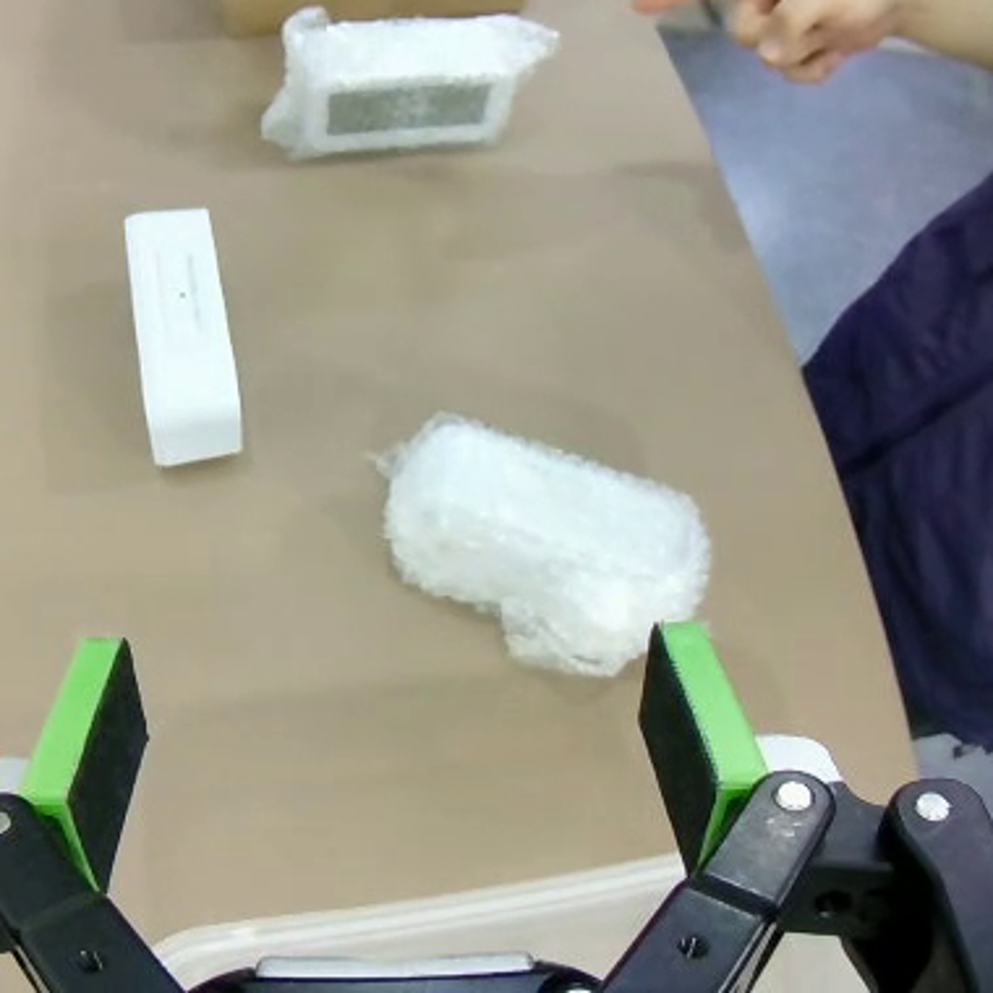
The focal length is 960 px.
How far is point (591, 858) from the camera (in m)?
0.426
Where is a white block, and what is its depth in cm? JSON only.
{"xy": [186, 364], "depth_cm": 46.8}
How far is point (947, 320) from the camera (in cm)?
55.4
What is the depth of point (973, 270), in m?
0.533
